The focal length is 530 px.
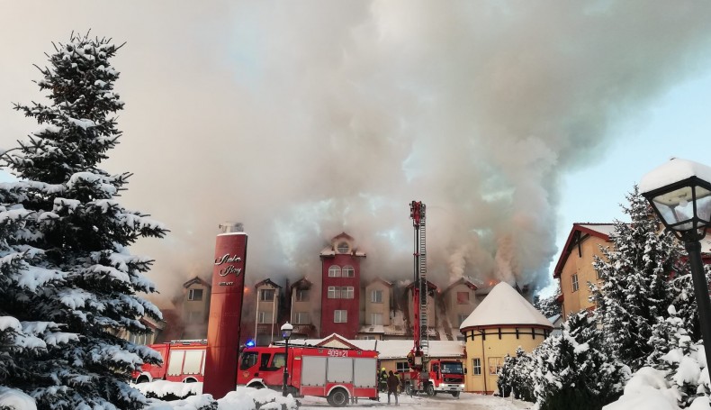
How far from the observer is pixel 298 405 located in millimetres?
22922

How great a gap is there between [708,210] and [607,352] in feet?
34.0

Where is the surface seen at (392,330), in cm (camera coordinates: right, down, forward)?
(427, 1432, 6009)

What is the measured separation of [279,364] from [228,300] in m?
4.88

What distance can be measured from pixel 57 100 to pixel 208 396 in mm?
7690

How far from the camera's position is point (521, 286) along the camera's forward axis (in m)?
65.6

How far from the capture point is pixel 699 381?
9109mm

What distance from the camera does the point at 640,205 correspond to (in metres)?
16.8

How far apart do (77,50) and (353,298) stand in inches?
2054

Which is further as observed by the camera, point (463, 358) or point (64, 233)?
point (463, 358)

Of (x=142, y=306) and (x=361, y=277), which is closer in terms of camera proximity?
(x=142, y=306)

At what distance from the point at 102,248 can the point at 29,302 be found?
161 centimetres

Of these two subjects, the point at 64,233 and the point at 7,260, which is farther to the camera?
the point at 64,233

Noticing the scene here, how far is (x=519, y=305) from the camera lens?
137 feet

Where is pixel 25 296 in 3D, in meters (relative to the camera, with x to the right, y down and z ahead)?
(-5.21, 1.44, 8.30)

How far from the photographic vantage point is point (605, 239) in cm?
3209

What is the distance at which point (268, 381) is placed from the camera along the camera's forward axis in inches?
1117

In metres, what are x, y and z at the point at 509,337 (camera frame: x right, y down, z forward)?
(11.78, 10.09, 40.06)

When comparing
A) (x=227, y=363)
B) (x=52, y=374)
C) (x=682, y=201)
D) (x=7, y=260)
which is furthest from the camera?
(x=227, y=363)

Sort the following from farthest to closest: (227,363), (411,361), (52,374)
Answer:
(411,361)
(227,363)
(52,374)

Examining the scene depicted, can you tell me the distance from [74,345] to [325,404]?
21.1m

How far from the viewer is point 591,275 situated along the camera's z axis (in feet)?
110

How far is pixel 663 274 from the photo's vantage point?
15352 millimetres
